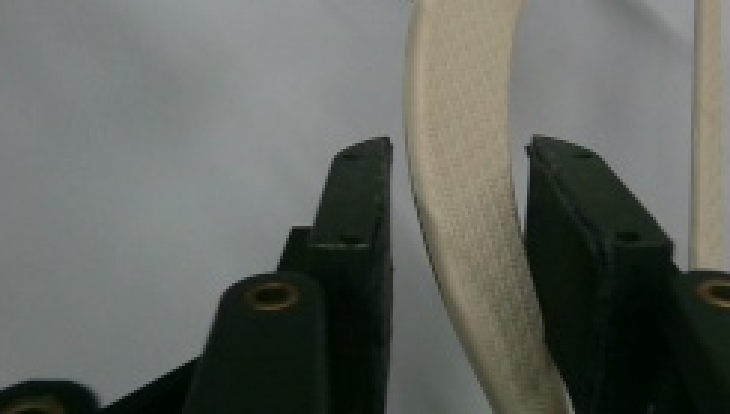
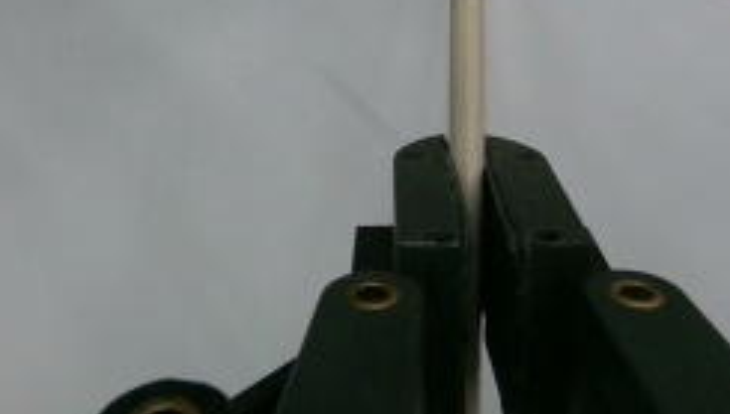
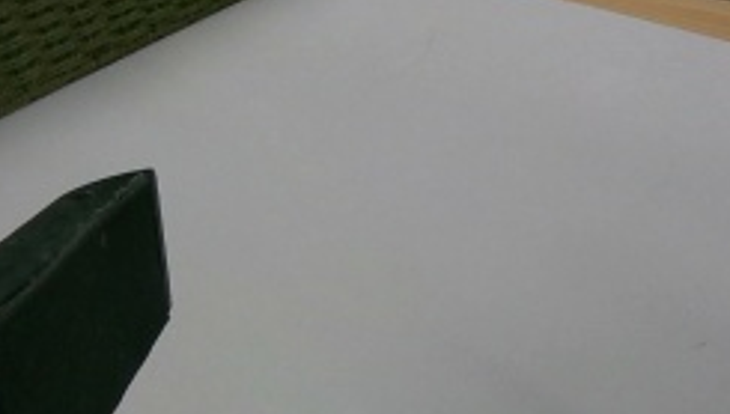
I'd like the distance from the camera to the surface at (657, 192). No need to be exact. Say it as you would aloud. Twenty-nine centimetres
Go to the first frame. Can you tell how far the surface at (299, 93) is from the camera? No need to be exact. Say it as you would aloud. Seventeen centimetres
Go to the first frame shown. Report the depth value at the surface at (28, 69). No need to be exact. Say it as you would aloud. Seventeen centimetres
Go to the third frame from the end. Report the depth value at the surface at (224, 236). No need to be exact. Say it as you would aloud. Fifteen centimetres
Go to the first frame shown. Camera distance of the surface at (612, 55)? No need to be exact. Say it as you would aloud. Seventeen centimetres
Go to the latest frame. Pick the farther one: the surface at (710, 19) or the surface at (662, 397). The surface at (710, 19)
